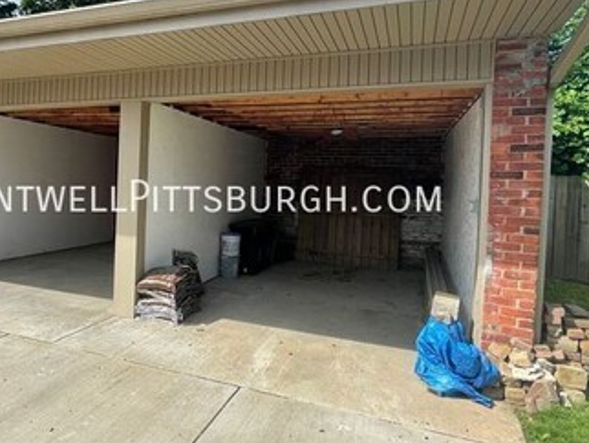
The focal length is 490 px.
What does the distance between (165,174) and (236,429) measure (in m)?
3.44

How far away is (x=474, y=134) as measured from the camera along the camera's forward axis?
4.94 metres

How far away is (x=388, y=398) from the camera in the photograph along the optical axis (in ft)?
12.9

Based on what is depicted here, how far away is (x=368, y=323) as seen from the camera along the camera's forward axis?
5.88 meters

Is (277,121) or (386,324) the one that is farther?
(277,121)

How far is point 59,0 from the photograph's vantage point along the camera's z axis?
13.9 m

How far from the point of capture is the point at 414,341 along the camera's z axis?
536 cm

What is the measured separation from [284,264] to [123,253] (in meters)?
4.37

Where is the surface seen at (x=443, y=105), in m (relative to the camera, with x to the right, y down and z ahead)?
(1.60, -1.33, 5.99)

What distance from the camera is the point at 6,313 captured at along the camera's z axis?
491cm

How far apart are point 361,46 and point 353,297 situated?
3757 mm

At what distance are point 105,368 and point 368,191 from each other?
6.72 meters

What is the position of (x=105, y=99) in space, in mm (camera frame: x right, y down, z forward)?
(-2146, -1377, 5212)

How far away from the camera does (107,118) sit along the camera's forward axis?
7297 mm

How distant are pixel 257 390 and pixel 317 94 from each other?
2.76 m

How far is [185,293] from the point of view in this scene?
540 centimetres

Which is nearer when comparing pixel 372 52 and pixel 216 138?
pixel 372 52

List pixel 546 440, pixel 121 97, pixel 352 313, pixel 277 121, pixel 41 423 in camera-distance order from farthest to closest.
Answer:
pixel 277 121
pixel 352 313
pixel 121 97
pixel 546 440
pixel 41 423

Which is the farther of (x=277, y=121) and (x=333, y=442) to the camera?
(x=277, y=121)

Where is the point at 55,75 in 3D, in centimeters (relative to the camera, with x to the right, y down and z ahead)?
(-278, -170, 524)

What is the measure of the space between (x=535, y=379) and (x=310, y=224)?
6.14 m

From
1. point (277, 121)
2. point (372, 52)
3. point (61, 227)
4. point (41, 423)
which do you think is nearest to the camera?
point (41, 423)

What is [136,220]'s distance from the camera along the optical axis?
5253mm
